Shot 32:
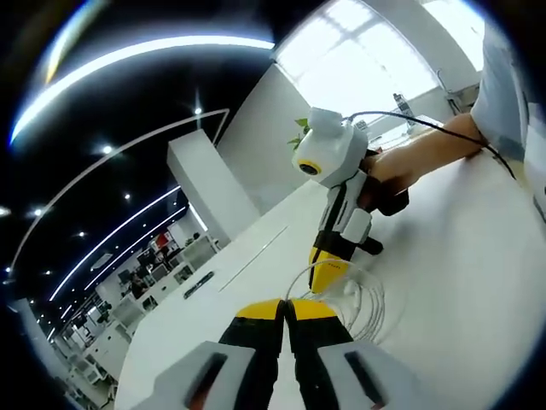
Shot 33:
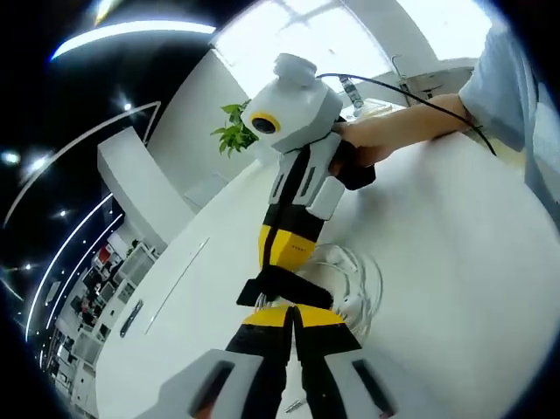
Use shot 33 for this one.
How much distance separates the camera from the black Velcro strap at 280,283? From the lens, the black Velcro strap at 280,283 is about 0.4ft away.
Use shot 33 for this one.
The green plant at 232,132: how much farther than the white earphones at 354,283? Seen from the camera, the green plant at 232,132 lies further off than the white earphones at 354,283 by about 2.2ft.
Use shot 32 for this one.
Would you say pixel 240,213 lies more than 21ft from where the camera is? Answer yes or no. no
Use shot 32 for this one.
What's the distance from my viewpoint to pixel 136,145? The camera's distance to pixel 136,145 comes out to 7.1ft.
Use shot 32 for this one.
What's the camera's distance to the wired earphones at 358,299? The depth of the wired earphones at 358,299 is 0.5ft.
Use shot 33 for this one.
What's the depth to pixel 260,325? From where the picture was taken, pixel 260,325 is about 0.3ft away.
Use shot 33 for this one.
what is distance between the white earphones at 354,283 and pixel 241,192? As the crow flies, the white earphones at 354,283 to pixel 241,192 is 2.0ft.
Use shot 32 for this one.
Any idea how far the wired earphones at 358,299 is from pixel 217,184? Taking depth into account, the wired earphones at 358,299 and pixel 217,184 are 9.7ft apart.
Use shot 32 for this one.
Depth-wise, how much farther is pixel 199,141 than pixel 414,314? Behind pixel 414,314, at a greater camera distance, sits pixel 199,141, by 8.7ft.
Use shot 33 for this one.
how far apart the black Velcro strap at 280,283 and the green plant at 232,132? Straight-line distance, the black Velcro strap at 280,283 to the green plant at 232,132: 2.8ft.
